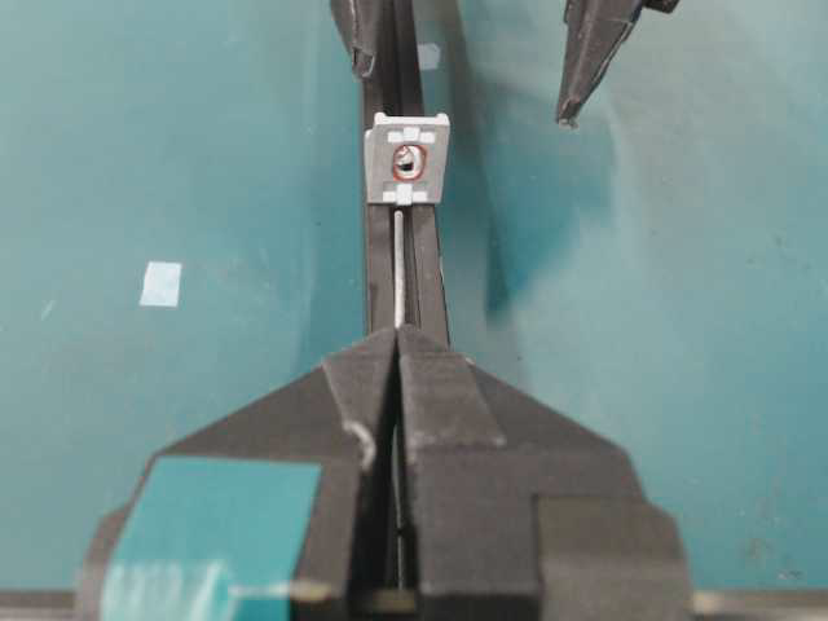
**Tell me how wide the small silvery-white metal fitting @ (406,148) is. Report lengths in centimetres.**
Something like 2.1 cm.

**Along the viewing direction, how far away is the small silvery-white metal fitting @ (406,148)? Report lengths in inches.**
Maybe 8.5 in.

